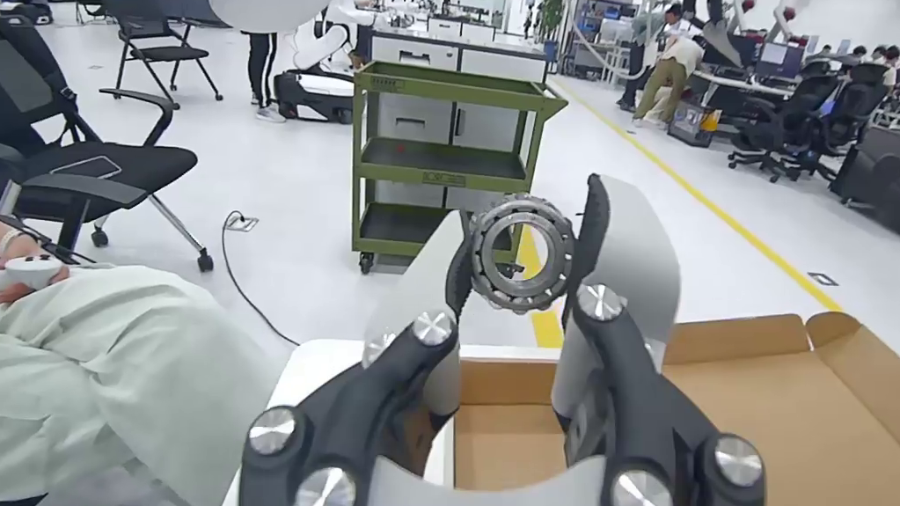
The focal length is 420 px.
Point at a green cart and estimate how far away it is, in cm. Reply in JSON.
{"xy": [464, 137], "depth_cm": 171.9}
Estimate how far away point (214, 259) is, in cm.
158.2
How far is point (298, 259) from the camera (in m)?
1.670
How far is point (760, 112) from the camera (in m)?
3.711
